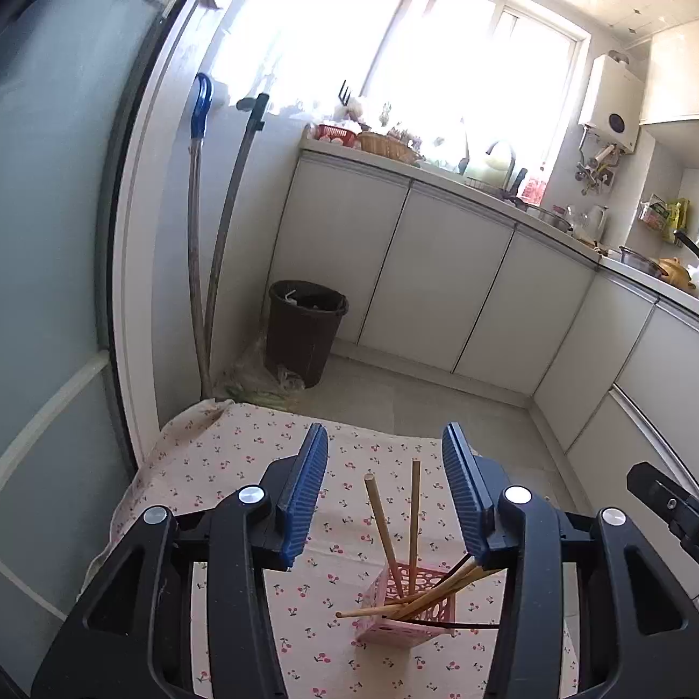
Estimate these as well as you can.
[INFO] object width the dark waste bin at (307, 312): 21.2 cm
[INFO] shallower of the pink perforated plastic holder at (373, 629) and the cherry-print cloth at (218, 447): The pink perforated plastic holder
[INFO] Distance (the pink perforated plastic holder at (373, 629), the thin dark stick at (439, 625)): 6.5 cm
